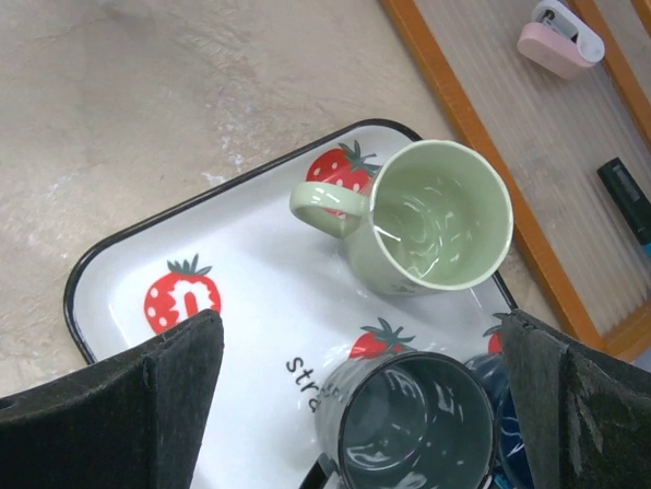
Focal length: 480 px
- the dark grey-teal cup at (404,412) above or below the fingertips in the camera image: below
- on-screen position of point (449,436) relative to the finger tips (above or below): below
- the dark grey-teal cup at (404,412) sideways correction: right 28 millimetres
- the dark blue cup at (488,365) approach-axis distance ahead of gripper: 62 millimetres
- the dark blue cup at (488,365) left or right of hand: right
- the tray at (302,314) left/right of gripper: left
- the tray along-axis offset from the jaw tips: 97 millimetres
